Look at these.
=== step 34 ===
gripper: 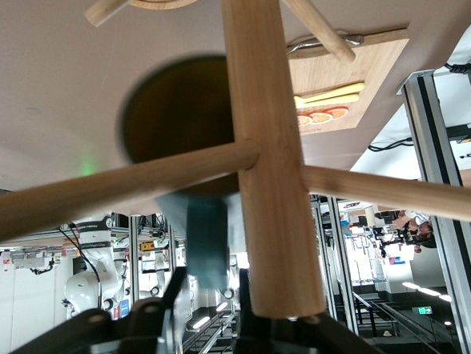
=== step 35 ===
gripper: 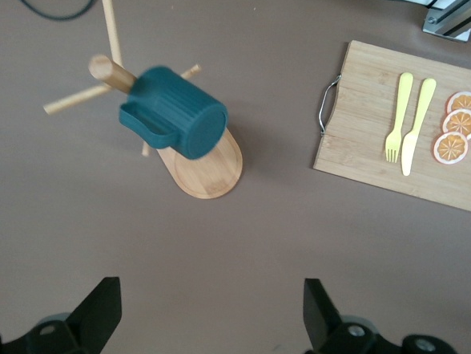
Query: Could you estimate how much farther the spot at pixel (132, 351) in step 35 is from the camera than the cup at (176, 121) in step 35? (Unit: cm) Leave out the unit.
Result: 29.0
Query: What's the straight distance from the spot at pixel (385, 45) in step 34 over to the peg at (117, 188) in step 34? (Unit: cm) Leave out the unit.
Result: 46.4
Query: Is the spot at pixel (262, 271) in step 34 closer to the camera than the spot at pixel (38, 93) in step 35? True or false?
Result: True.
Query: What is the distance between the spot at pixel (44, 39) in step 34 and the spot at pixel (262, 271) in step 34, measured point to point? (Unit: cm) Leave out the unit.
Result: 41.1
